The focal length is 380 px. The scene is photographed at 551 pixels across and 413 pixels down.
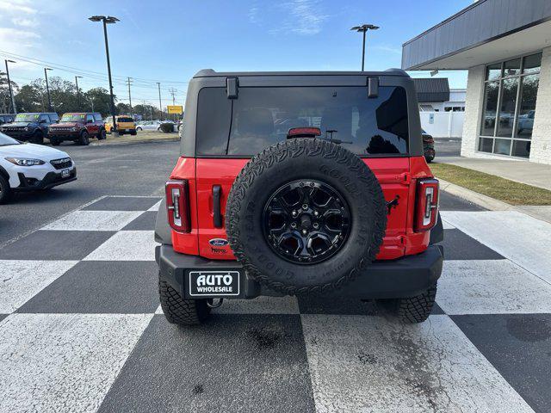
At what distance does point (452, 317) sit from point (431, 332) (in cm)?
36

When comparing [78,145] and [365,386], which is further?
[78,145]

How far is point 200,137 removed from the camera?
2.53 m

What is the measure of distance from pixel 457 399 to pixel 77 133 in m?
23.5

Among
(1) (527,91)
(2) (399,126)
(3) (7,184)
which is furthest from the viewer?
(1) (527,91)

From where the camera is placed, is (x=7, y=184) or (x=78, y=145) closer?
(x=7, y=184)

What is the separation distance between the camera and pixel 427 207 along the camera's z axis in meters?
2.54

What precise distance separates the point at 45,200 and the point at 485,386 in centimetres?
793

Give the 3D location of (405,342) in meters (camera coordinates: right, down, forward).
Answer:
(0.97, 1.03, 2.88)

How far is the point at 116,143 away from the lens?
24.0 metres

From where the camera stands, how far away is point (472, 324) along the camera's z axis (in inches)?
124

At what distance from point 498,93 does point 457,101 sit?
39.9 m

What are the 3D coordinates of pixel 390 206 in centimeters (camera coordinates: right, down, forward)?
(74, 0, 246)

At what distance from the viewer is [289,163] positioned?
2127mm

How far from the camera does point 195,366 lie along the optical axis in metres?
2.57

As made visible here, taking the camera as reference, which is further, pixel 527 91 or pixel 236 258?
pixel 527 91

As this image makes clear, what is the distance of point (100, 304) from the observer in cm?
345

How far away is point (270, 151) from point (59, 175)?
6988mm

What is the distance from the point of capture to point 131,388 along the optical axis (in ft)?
7.71

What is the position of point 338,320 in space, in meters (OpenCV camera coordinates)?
(0.53, 0.95, 3.19)

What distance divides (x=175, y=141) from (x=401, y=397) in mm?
27936

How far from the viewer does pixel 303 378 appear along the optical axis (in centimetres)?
246

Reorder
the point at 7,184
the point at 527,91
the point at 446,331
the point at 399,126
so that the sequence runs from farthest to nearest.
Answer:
the point at 527,91 > the point at 7,184 > the point at 446,331 > the point at 399,126
